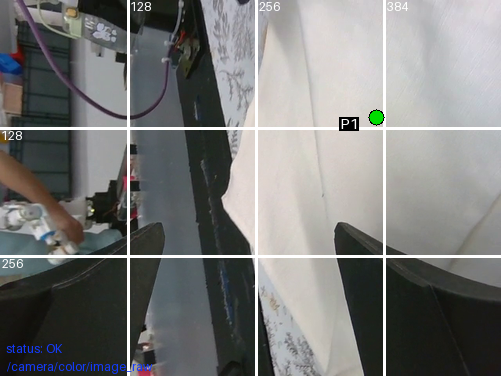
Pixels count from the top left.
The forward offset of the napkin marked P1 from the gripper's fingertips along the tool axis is 60mm.
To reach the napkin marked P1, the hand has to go right.
